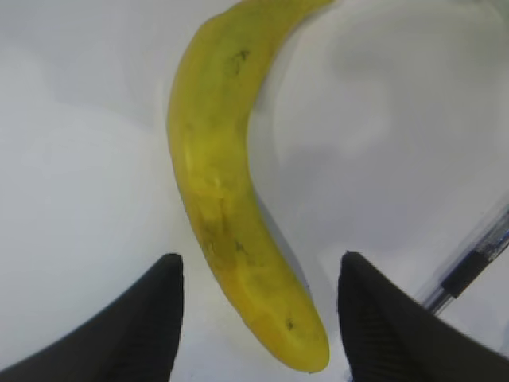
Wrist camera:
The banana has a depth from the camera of 15.9 cm.
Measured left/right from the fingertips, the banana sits 1.3 cm to the left.
